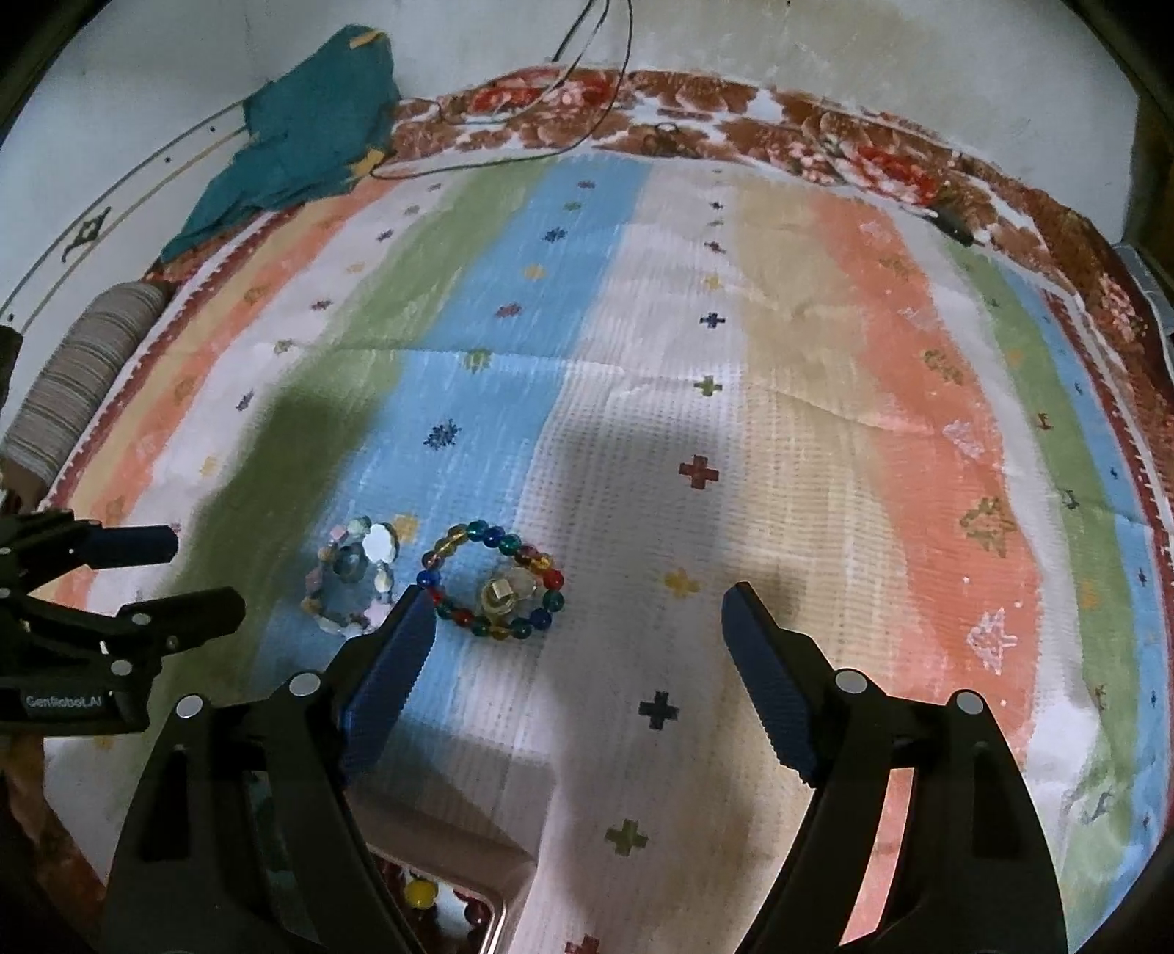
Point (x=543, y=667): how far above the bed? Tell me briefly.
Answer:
It's 0.0 centimetres up.
